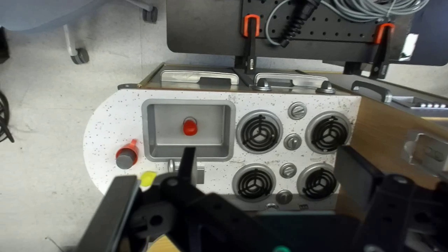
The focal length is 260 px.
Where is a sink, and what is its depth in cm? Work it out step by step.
Location: (189, 101)
Endpoints: (142, 130), (235, 130)
Span in the image = 235 - 142 = 93 px
Real span ≈ 25.2 cm
Depth = focal length · real span / span in the image = 260 · 25.2 / 93 = 70.5 cm
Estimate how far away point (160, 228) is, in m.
0.114
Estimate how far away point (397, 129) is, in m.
0.643
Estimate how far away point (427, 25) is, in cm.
58.8
